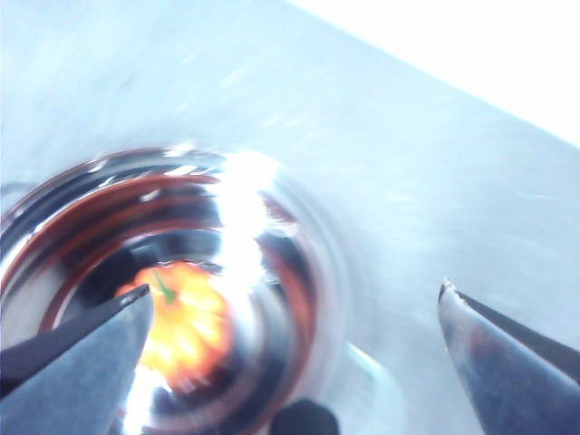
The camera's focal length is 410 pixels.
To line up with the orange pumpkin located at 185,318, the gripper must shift left.
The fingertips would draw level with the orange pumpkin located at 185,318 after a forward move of 11.3 cm.
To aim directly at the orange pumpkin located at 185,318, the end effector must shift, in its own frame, down.
